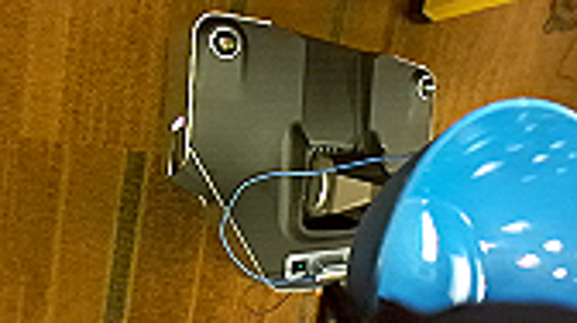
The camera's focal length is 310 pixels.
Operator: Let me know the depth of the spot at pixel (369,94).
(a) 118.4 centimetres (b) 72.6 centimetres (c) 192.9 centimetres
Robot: b
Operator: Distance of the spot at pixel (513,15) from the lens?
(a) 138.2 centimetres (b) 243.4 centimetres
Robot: a
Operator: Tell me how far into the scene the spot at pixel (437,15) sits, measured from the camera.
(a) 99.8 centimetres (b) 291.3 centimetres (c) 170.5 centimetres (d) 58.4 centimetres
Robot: a
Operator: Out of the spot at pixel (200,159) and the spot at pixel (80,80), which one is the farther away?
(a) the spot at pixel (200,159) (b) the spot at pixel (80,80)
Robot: b
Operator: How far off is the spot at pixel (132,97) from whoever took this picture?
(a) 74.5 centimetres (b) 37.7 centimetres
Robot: a
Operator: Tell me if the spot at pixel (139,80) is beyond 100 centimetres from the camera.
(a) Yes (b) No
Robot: b
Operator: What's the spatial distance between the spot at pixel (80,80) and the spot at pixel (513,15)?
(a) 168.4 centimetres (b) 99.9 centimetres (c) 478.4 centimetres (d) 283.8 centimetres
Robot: a
